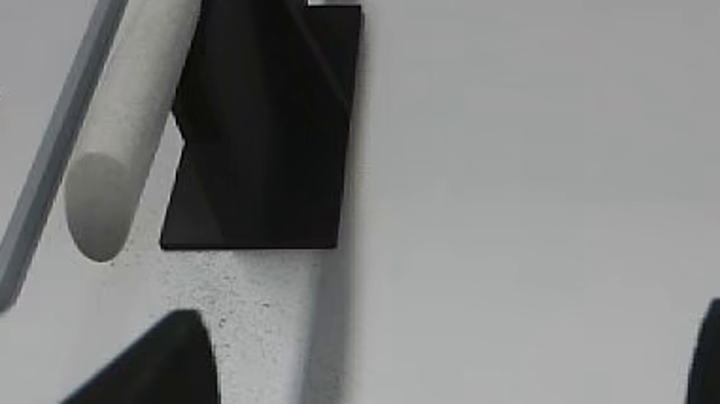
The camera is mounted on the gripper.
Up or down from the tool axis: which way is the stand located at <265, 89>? down
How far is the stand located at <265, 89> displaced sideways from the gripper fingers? 7.8 cm left
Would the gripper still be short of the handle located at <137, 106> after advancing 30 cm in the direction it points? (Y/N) N
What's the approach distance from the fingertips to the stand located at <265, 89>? 28.4 cm
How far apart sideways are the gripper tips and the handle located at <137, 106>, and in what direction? 8.9 cm left
